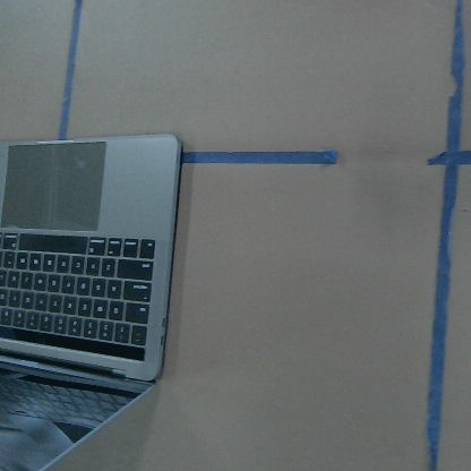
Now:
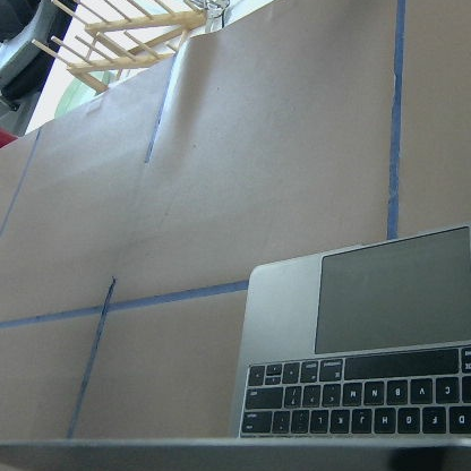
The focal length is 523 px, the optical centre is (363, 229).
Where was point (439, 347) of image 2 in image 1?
[77, 233]
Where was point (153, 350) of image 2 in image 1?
out of view
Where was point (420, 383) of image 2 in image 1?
[63, 258]
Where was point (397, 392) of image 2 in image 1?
[49, 262]
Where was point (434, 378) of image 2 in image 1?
[71, 256]
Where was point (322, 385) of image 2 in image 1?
[4, 251]
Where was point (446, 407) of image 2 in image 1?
[76, 276]
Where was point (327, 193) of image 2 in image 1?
[19, 82]
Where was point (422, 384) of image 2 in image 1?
[64, 259]
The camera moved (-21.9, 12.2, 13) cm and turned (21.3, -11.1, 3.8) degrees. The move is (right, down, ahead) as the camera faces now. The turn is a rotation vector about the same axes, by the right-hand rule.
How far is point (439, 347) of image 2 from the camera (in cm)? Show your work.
In image 1: (77, 233)
Lens distortion: small
Without the rotation = (77, 233) rotated by (-21.3, 11.1, -3.8) degrees = (189, 445)
Shift in x = 189 − 439 = -250 px
Pixels from centre = 189 − 363 = -174 px
Depth = (focal length × move right − pixels from centre × move ahead) / shift = (523 × (-21.9) − (-174) × 13) / (-250) = (-11453.7 − (-2262)) / (-250) = -9191.7 / (-250) = 36.8 cm
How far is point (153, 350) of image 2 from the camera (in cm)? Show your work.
In image 1: out of view, so can't triangulate
Estimated depth ≈ 55.3 cm
